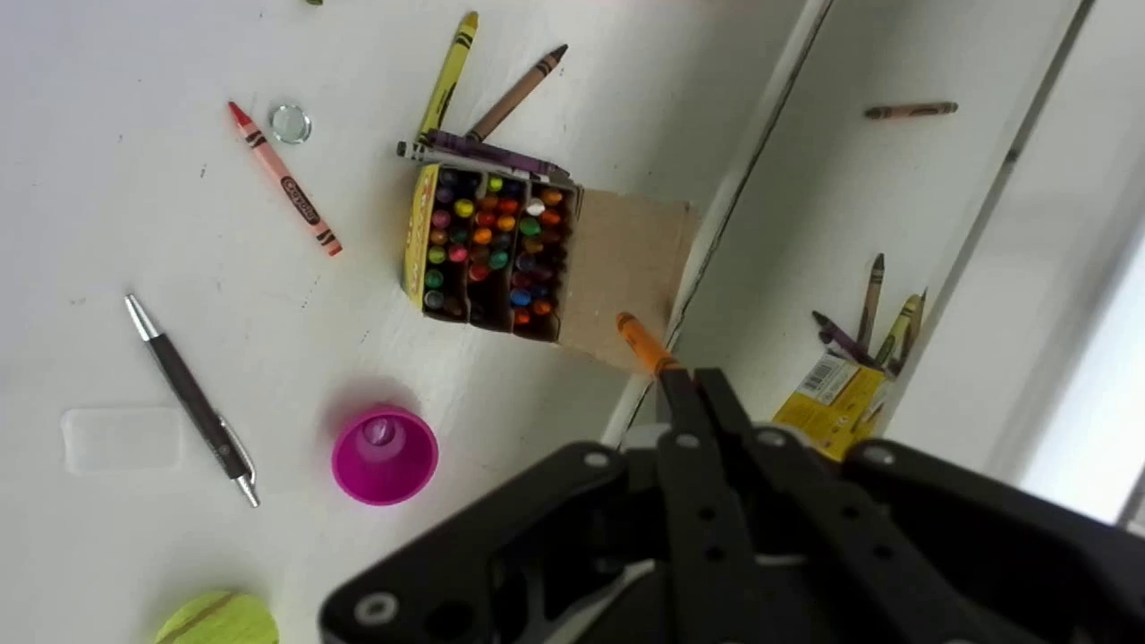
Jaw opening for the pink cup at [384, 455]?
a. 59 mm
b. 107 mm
a.
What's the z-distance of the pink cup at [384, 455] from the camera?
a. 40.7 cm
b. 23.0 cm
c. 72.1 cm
a.
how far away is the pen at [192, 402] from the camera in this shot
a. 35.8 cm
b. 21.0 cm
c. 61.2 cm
a.
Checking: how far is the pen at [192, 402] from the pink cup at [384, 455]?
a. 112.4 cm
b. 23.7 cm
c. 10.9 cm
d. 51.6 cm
c.
